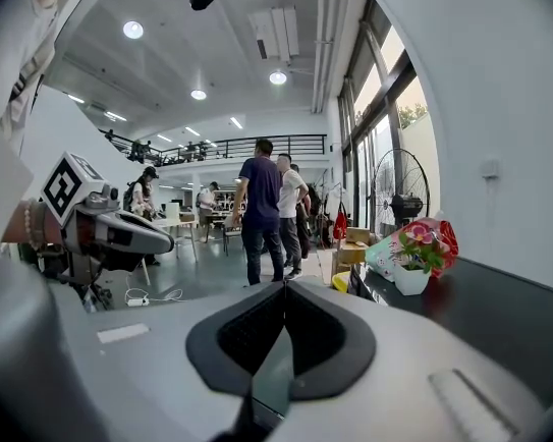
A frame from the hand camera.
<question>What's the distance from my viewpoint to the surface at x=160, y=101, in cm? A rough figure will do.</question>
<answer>386</answer>
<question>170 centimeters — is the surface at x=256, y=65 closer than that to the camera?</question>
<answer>no</answer>
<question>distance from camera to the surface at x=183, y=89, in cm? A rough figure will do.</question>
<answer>356</answer>
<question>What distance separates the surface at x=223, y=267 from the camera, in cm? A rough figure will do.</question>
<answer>242</answer>
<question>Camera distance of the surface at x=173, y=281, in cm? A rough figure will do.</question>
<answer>182</answer>
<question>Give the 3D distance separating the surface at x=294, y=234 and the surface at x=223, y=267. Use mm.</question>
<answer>1295</answer>
